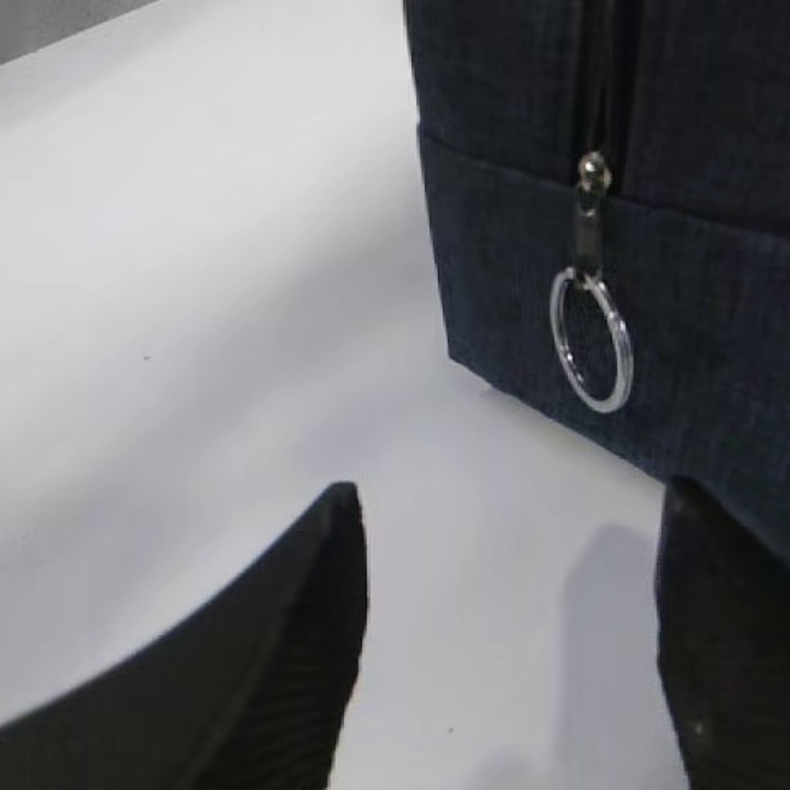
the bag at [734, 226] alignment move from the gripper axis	Right: 0.040 meters / up: 0.037 meters.
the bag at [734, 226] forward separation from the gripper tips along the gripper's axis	0.036 meters.
